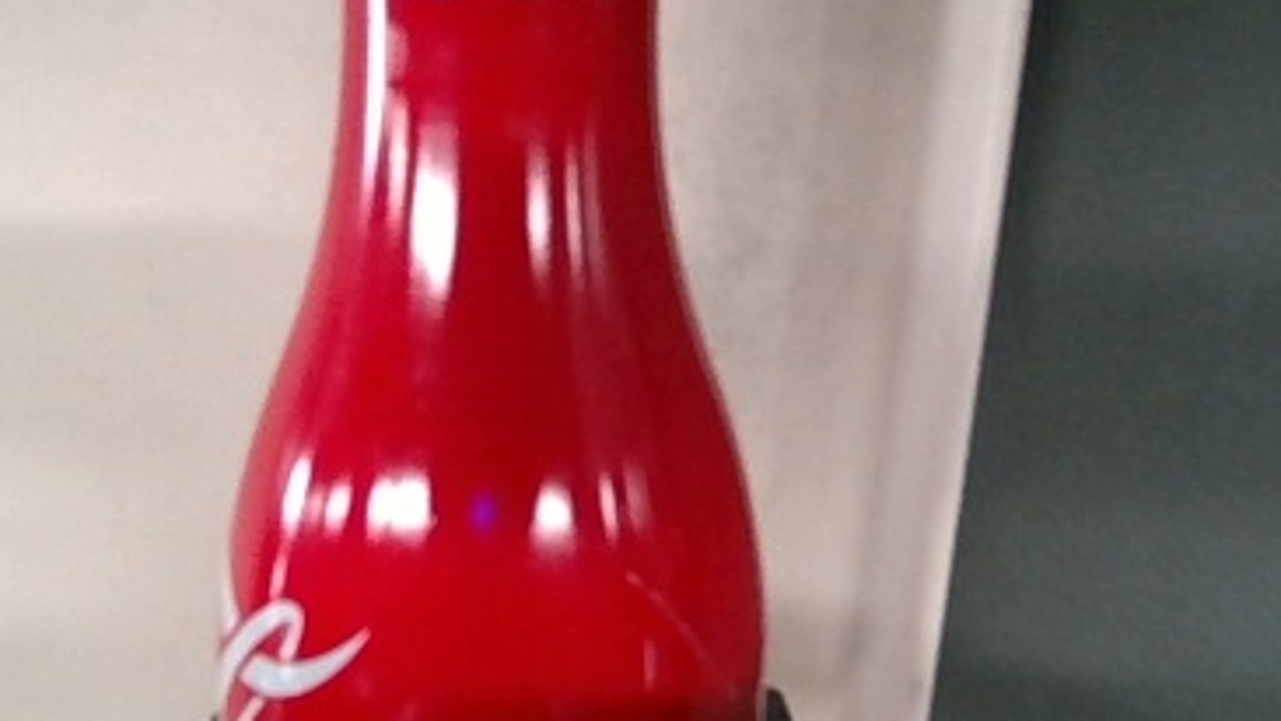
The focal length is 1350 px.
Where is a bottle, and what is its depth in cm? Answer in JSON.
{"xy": [491, 624], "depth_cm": 10.6}
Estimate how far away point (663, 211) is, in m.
0.12
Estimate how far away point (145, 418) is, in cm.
20.1
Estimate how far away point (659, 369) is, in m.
0.11
